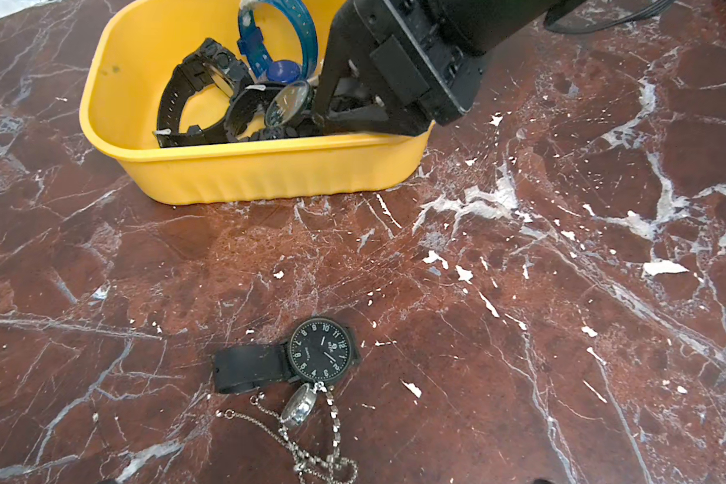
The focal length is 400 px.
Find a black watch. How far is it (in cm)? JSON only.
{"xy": [317, 355], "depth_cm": 23.9}
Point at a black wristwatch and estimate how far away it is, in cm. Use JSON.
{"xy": [211, 63], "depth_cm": 29.8}
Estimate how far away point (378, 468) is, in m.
0.22
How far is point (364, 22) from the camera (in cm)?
17.2
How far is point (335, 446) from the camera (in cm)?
21.7
